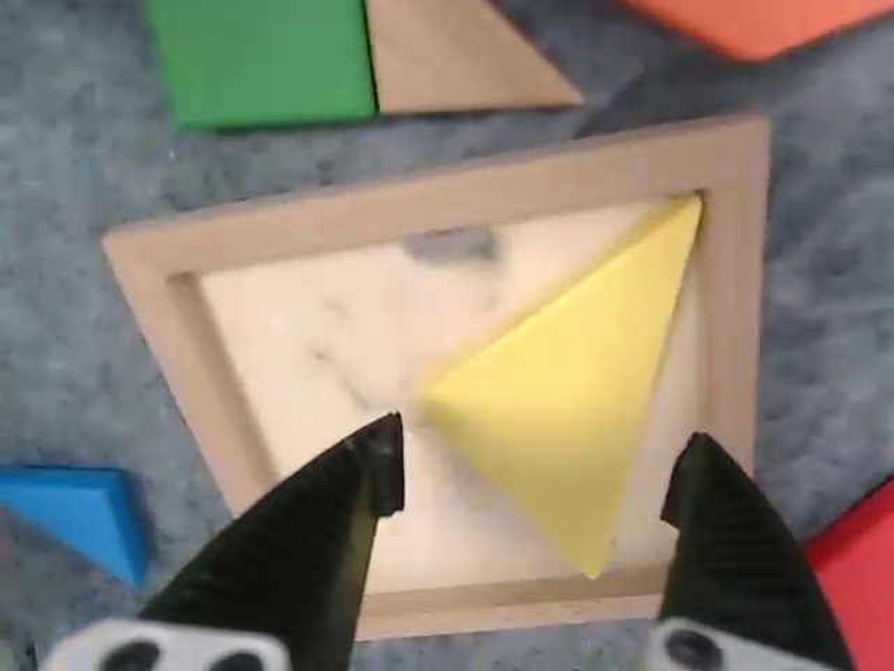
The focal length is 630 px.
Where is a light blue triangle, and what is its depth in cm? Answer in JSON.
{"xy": [70, 510], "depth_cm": 15.4}
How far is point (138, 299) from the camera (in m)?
0.13
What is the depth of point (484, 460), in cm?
14.8
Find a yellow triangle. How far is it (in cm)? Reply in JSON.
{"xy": [587, 406], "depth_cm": 14.0}
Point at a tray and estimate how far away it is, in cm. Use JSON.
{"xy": [421, 210], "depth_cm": 11.7}
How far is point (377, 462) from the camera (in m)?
0.11
